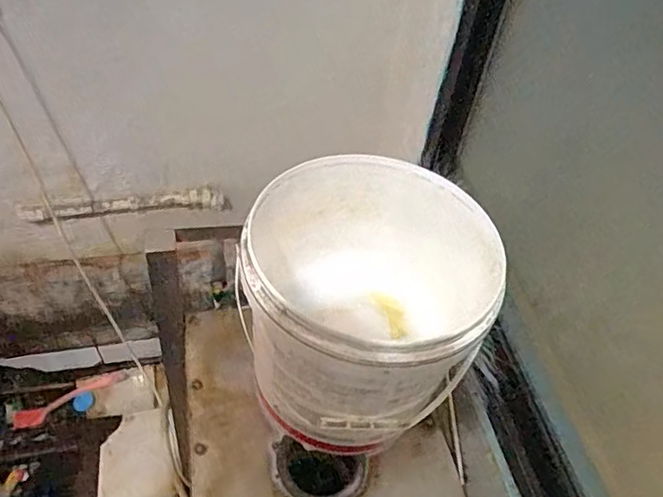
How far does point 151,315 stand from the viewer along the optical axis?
1.42 metres

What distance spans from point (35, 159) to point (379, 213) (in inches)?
29.11

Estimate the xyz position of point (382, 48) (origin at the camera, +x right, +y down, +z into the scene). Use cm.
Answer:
(10.8, -42.4, 116.7)

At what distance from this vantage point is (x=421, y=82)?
123.3 centimetres

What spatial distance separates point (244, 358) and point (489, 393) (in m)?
0.38

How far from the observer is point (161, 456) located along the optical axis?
55.89 inches

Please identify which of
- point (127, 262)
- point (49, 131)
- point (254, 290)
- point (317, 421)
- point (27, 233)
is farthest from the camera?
point (127, 262)

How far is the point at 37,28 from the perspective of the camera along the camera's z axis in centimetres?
89.3

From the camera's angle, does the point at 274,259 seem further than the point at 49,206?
No

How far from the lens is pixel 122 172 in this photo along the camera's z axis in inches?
45.18

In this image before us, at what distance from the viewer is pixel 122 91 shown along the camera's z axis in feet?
3.57

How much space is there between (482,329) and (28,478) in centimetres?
132.5

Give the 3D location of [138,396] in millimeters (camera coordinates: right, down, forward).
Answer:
(-533, 408, 1515)

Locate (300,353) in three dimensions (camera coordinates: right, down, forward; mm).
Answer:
(-34, 114, 599)

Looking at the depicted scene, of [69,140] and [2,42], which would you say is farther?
[69,140]

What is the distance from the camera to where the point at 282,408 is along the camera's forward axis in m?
0.72

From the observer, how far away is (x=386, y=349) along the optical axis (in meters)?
0.55

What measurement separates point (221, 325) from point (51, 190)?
520 mm

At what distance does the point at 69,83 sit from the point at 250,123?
0.37 m

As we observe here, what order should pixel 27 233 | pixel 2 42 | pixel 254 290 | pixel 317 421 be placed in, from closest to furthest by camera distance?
pixel 254 290 → pixel 317 421 → pixel 2 42 → pixel 27 233

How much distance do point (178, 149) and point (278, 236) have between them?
22.64 inches

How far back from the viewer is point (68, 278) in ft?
4.15

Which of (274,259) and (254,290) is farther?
(274,259)
